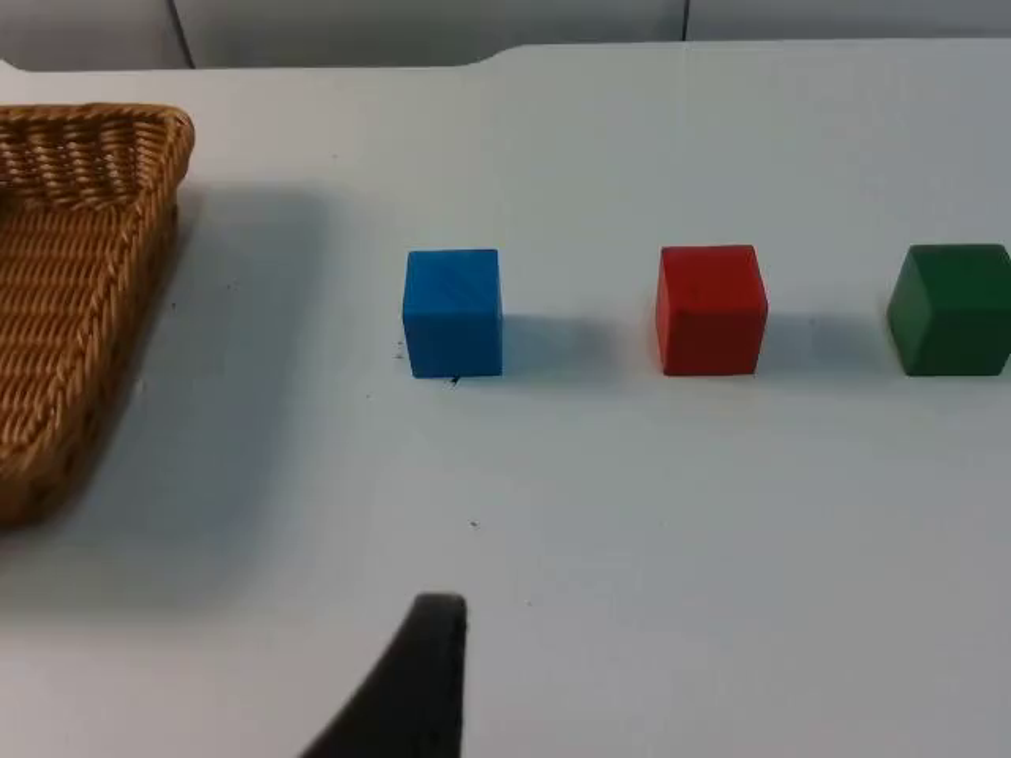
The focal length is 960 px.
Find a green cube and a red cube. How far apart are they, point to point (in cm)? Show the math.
Green cube: at (951, 308), depth: about 47.0 cm
Red cube: at (711, 308), depth: about 47.9 cm
Offset across the image: about 11.3 cm
Depth offset = 47.9 - 47.0 = 0.9 cm
Straight-line distance = sqrt(offset across the image^2 + depth offset^2) = sqrt(11.3^2 + 0.9^2) = 11.3 cm
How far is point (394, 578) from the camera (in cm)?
44.1
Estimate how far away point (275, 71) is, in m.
0.736
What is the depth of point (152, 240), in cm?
52.8
